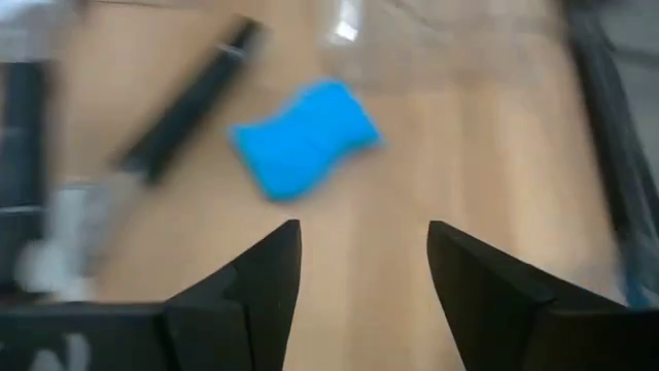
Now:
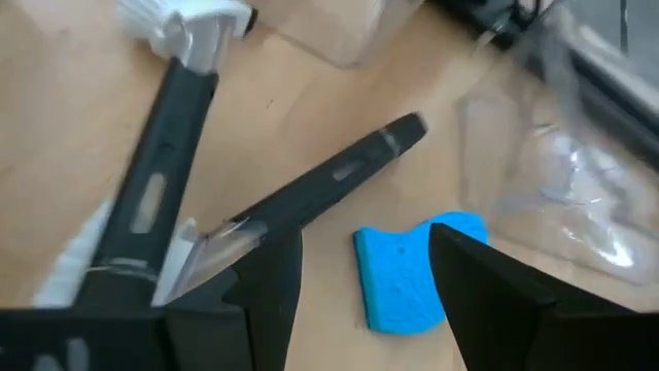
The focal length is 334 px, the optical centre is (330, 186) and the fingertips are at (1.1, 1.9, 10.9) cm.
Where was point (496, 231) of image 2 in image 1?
[364, 86]
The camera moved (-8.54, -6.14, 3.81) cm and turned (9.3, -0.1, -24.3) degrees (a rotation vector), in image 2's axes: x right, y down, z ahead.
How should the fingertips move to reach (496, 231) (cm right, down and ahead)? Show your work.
Same point in image 1: (364, 86)
Lens distortion: small
Without the rotation = (364, 86) rotated by (-9.3, 0.1, 24.3) degrees = (389, 163)
Disparity in x = 389 − 496 = -107 px
Pixels from centre = 389 − 330 = 59 px
Depth = (focal length × move right − pixels from centre × move ahead) / disparity = (334 × (-8.54) − 59 × 3.81) / (-107) = (-2852.36 − 224.79) / (-107) = -3077.15 / (-107) = 28.8 cm
Right of the camera ≈ 14.5 cm
Down from the camera ≈ 3.9 cm
From the fingertips = (right, down, depth) − fingertips = (14.5, 3.9, 28.8) − (1.1, 1.9, 10.9) = (13.4, 2.0, 17.9) cm
Between the fingers? no
